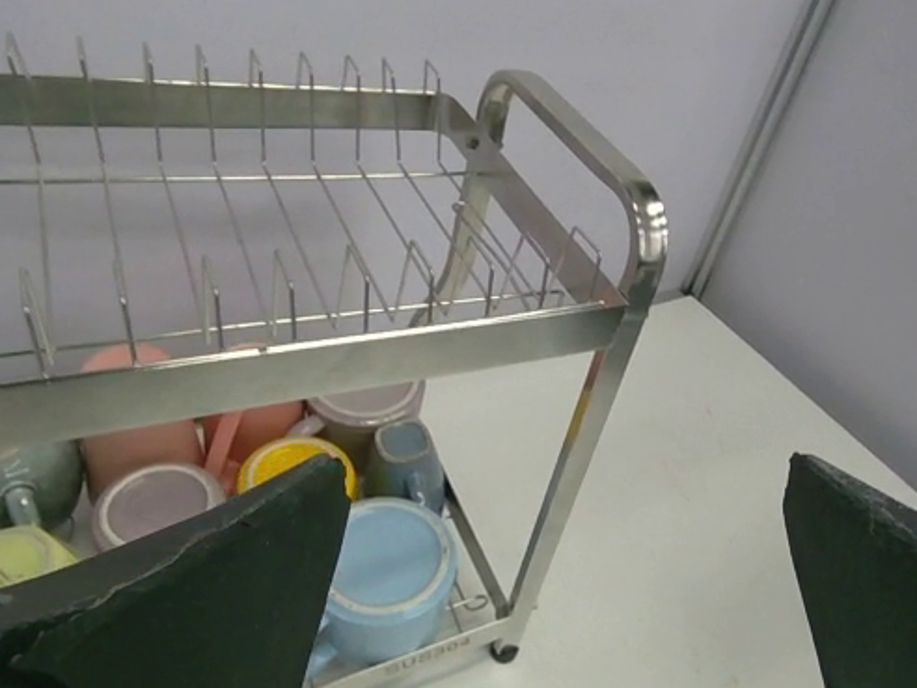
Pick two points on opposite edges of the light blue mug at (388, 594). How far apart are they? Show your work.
Physical span ≈ 11.3 cm
Endpoints: (370, 665), (413, 504)
Apparent span = √((413 - 370)² + (665 - 504)²) = 167 px
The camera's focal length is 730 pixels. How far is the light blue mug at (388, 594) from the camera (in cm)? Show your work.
Distance = focal length × physical span / apparent span = 730 × 11.3 / 167 = 49.4 cm
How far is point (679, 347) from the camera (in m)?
0.997
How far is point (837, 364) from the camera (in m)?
0.981
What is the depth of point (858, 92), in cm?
87.0
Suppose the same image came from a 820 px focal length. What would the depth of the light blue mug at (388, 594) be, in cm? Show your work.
Distance = focal length × physical span / apparent span = 820 × 11.3 / 167 = 55.5 cm
